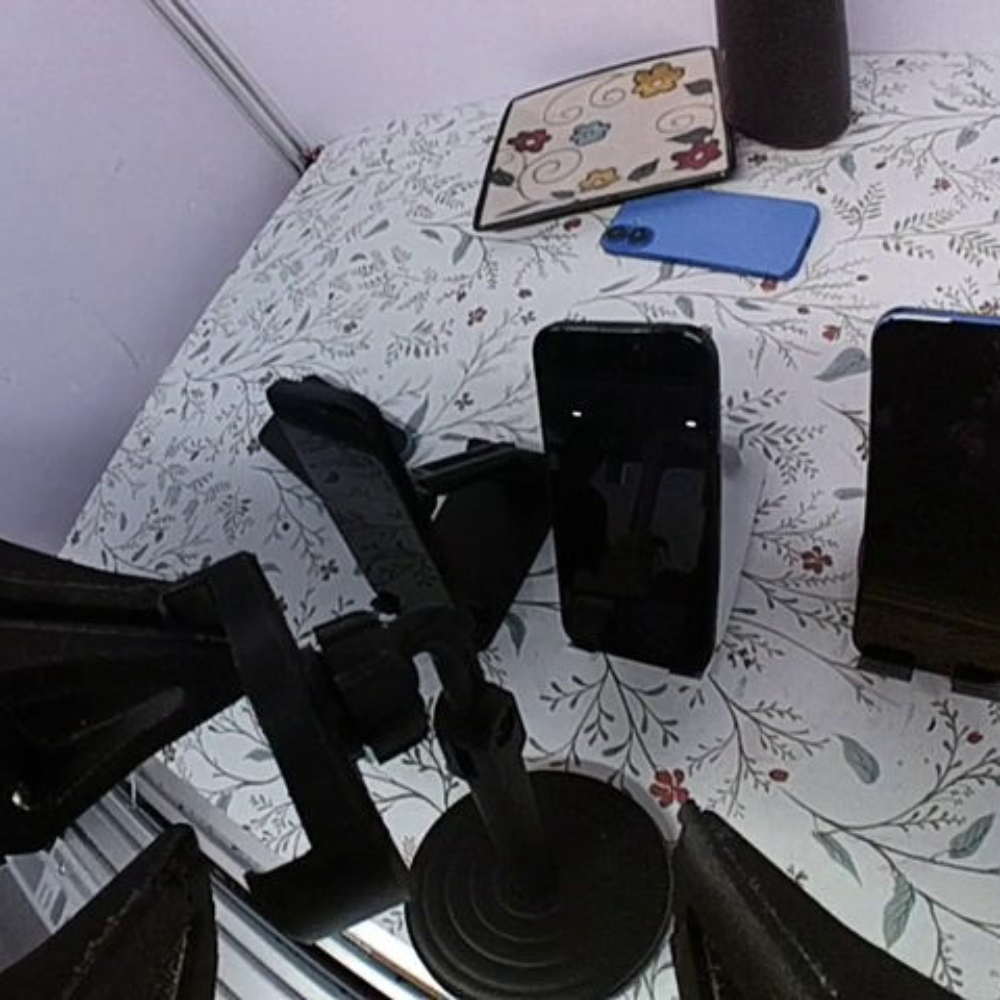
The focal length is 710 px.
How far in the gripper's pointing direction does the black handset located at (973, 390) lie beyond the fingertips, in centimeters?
around 11.1 centimeters
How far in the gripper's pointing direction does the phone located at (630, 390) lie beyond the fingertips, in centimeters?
around 17.3 centimeters
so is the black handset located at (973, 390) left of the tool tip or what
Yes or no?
no
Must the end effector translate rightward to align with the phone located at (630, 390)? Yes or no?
yes
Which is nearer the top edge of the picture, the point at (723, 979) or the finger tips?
the finger tips
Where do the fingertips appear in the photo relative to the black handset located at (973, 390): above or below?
below
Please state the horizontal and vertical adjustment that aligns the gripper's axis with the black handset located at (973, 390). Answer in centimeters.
17.0 centimeters right and 4.2 centimeters up
